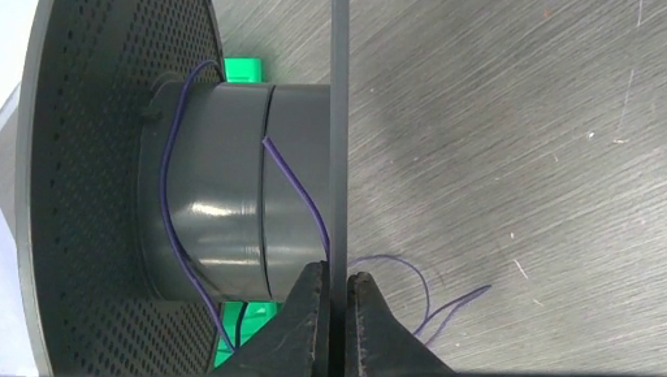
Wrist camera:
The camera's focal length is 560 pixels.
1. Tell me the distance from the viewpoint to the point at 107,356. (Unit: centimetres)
14.0
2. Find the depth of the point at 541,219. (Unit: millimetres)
379
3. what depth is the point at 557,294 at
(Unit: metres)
0.381
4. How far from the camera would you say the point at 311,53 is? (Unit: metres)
0.468
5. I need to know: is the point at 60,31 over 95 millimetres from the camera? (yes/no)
Yes
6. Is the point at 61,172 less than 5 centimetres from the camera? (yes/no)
No
